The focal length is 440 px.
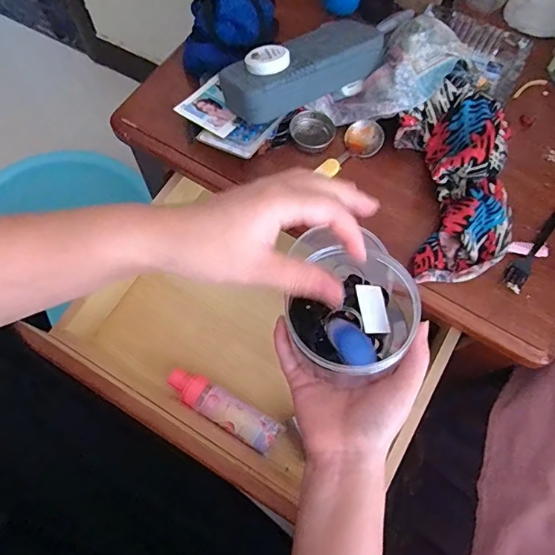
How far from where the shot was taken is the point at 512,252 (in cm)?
40.8

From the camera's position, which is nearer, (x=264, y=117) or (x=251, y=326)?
(x=264, y=117)

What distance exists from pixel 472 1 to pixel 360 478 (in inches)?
21.89

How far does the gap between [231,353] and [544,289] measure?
0.336 m

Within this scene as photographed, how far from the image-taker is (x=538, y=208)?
43.4 cm

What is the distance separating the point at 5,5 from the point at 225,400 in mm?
1306

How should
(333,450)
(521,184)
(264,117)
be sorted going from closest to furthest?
(333,450)
(264,117)
(521,184)

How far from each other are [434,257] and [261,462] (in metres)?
0.262

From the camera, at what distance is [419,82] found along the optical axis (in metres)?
0.412

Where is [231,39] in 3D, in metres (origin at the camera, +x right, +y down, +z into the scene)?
(-0.046, -0.236, 0.434)

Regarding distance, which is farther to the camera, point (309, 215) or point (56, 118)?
point (56, 118)

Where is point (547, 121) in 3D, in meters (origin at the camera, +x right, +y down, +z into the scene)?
(0.293, -0.169, 0.473)

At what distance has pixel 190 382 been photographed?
19.05 inches

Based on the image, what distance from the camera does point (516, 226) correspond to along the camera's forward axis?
42.5 cm

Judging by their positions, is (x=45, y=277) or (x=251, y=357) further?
(x=251, y=357)

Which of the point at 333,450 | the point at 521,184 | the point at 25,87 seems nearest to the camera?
the point at 333,450

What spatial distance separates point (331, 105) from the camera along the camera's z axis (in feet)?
1.480

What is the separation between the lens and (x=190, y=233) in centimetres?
25.4

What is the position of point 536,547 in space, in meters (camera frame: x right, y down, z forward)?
(0.227, 0.237, 0.383)

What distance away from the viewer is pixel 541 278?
0.405m

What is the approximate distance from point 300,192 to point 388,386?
160 mm

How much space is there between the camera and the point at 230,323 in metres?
0.526

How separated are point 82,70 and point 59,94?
0.091 meters
